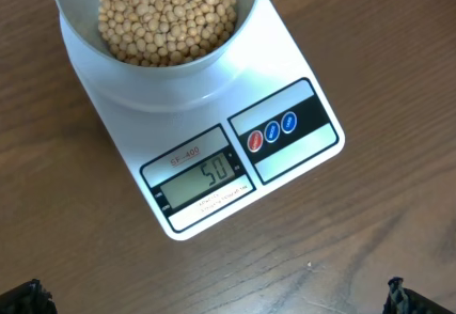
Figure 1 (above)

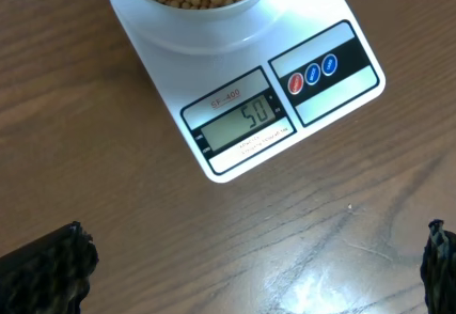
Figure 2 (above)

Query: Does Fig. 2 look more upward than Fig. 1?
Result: No.
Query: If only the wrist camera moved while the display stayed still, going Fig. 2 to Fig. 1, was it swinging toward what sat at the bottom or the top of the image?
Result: The top.
